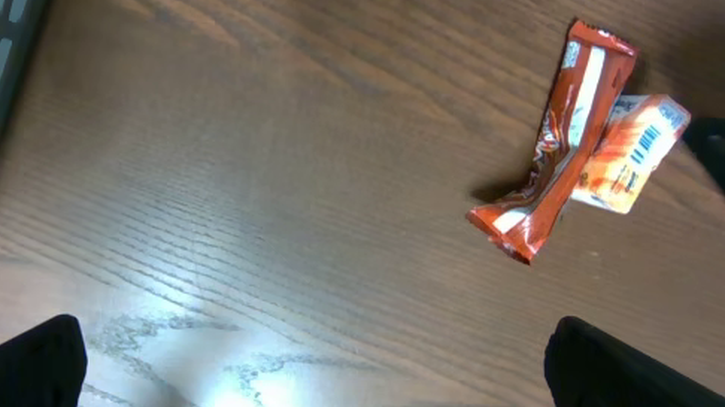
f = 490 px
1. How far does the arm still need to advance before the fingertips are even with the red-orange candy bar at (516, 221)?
0.196 metres
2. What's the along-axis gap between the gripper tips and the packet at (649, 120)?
0.210 metres
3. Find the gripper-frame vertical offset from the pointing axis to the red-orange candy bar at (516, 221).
Down: 0.093 metres
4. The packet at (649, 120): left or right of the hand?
Right
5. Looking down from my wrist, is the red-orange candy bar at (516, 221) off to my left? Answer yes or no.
No
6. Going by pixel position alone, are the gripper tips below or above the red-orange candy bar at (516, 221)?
Below
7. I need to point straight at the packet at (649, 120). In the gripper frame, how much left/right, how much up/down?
Right: 0.207 metres, down: 0.029 metres
